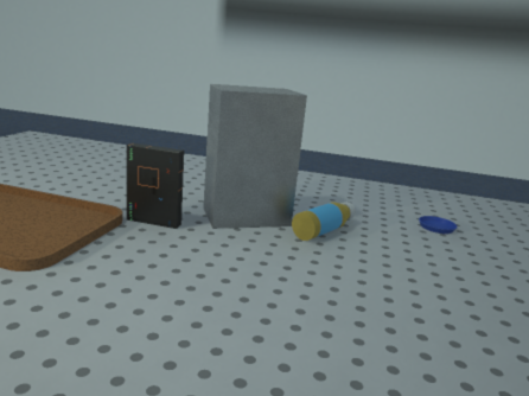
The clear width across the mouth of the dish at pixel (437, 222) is 6 centimetres.
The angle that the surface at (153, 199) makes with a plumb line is 0°.
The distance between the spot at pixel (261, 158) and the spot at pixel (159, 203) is 17 centimetres.
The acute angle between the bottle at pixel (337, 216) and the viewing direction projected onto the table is 40°.
